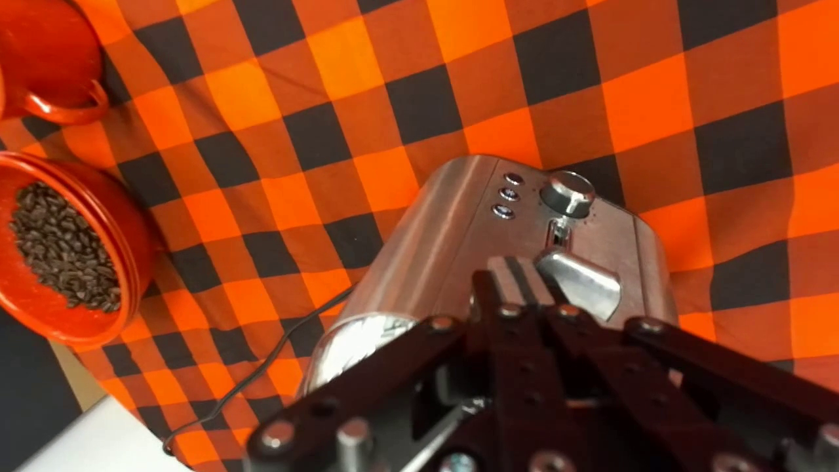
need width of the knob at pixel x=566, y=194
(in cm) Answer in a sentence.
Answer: I'd estimate 2.5 cm.
